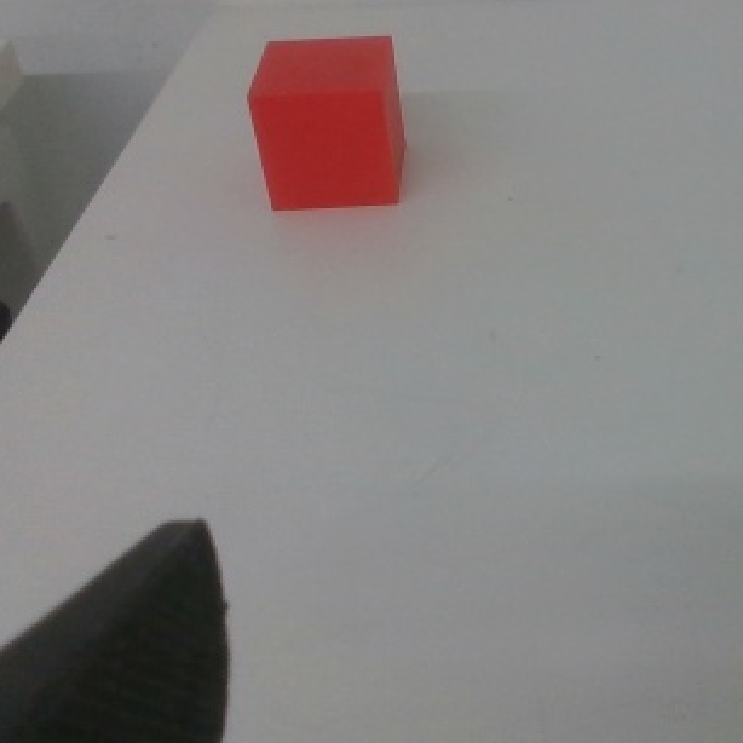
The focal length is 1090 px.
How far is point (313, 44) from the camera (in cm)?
44.2
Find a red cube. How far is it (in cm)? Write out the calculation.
Location: (323, 98)
Edge pixels: (321, 39), (330, 205)
Size in the image = √((330 - 321)² + (205 - 39)²) = 166 px
Physical size ≈ 6.7 cm
Depth = focal length · physical size / size in the image = 1090 · 6.7 / 166 = 44.0 cm
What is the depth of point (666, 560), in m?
0.287
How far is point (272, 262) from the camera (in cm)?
41.3
